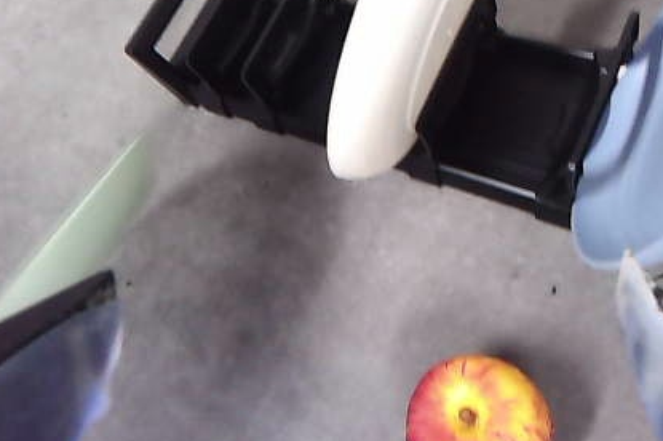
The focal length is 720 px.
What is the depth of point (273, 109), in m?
0.511
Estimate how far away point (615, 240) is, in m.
0.344
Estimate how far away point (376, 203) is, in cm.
48.5
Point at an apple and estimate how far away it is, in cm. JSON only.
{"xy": [480, 422], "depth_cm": 34.7}
